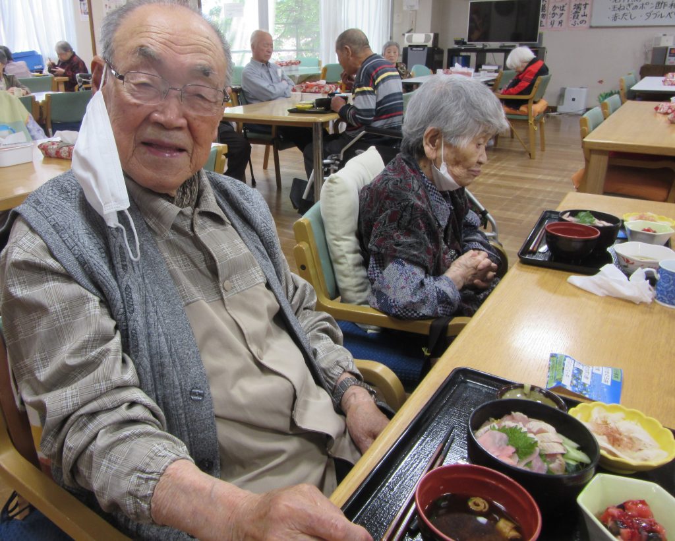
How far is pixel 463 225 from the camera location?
1906mm

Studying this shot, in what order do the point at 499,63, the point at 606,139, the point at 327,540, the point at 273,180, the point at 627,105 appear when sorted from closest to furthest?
1. the point at 327,540
2. the point at 606,139
3. the point at 627,105
4. the point at 273,180
5. the point at 499,63

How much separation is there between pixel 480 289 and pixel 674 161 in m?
1.96

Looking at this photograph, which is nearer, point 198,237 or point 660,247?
point 198,237

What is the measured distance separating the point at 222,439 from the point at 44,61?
8756mm

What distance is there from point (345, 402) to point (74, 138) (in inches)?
84.3

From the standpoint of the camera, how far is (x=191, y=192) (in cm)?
106

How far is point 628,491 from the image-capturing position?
24.7 inches

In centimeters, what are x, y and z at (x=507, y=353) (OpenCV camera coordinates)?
(32, 16, 101)

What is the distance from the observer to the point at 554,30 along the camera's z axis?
31.5ft

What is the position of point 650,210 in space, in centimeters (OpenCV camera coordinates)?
(110, -21, 186)

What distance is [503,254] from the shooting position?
1968 millimetres

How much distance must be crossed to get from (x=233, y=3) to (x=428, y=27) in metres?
4.56

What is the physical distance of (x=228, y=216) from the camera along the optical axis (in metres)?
1.12

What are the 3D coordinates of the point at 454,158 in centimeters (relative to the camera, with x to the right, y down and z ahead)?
(34, -33, 156)

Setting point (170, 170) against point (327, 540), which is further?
point (170, 170)

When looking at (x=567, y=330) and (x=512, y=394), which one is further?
(x=567, y=330)

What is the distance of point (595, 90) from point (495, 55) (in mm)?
1931

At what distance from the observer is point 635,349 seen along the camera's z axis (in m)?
1.03

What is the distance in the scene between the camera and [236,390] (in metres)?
0.96

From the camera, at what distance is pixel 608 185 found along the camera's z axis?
3135 millimetres

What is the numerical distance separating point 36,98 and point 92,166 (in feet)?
16.0

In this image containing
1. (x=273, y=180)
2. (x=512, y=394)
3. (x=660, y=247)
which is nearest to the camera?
(x=512, y=394)
